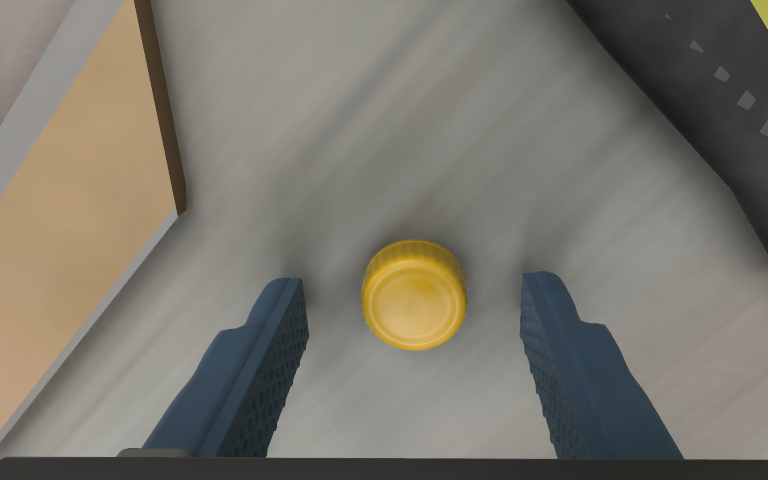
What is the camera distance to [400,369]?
7.19 inches

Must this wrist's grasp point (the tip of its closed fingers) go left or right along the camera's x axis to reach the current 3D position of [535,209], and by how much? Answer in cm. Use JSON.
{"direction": "right", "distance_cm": 3.5}

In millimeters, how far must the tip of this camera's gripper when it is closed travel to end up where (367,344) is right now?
26

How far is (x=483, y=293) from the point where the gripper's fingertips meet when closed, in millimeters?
24

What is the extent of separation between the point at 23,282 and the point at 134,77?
75mm

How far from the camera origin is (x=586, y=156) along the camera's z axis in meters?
0.15

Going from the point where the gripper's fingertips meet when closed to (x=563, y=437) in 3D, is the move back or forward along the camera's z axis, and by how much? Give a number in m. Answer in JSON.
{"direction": "back", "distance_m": 0.055}

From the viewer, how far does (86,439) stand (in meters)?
0.20

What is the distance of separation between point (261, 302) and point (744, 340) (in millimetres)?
144

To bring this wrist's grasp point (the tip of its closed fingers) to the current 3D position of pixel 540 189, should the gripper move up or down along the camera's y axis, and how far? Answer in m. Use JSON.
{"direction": "up", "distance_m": 0.033}

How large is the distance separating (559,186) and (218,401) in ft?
0.34

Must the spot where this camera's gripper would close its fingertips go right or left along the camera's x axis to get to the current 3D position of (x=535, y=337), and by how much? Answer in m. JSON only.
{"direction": "right", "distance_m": 0.028}

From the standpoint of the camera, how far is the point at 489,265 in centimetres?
16.7

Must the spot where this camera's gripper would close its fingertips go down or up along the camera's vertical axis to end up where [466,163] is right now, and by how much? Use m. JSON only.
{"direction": "up", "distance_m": 0.040}

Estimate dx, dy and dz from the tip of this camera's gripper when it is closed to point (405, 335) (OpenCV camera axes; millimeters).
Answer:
(-2, 9, 0)

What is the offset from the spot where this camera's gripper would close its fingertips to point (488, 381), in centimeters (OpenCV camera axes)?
(2.6, 2.7, 1.9)

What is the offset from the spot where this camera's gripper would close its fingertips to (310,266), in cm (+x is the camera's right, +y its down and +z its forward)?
(-3.0, -1.1, 0.9)

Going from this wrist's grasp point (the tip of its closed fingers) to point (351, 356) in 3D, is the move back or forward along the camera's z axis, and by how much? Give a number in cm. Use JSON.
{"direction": "forward", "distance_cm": 1.9}

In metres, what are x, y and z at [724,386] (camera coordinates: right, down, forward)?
(0.107, 0.046, 0.176)

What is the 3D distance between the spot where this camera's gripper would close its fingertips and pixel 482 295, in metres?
0.02
